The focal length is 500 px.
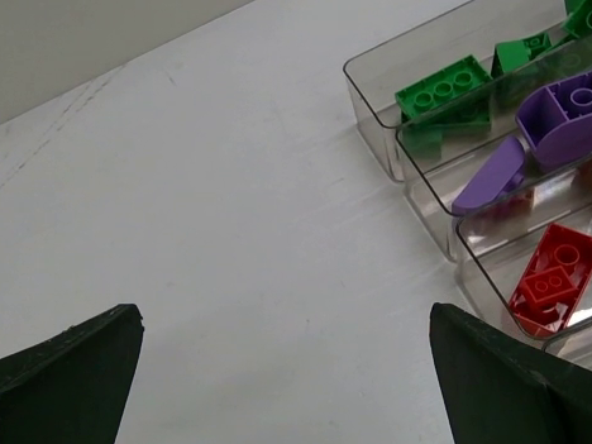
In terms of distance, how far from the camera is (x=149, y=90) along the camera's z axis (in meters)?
0.512

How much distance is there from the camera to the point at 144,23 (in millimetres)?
524

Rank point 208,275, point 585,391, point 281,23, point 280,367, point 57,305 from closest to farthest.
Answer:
point 585,391, point 280,367, point 208,275, point 57,305, point 281,23

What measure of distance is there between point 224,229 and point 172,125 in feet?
0.463

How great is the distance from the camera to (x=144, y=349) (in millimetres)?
352

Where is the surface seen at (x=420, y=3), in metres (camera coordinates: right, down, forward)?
(0.114, -0.200, 0.467)

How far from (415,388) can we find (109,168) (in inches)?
13.34

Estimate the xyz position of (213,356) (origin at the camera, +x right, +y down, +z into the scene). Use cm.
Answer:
(-5.7, 9.2, 33.4)

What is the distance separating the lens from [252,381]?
12.46 inches

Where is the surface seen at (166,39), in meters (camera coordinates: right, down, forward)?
(-0.139, -0.194, 0.544)

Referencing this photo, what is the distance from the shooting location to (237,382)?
0.319m

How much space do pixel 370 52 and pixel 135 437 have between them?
311mm

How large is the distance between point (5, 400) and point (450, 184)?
32.1 centimetres

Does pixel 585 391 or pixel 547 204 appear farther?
pixel 547 204

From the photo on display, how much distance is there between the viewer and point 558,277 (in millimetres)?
272

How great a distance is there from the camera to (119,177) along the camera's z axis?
1.499 ft

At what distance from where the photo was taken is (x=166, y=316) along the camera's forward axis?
0.362 metres

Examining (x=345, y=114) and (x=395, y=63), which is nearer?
(x=395, y=63)

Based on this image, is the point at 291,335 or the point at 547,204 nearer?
the point at 547,204

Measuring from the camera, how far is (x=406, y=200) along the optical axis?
35.9cm

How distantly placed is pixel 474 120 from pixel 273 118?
17.3 cm

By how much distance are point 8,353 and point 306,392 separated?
248mm

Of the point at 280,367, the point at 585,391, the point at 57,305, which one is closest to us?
the point at 585,391
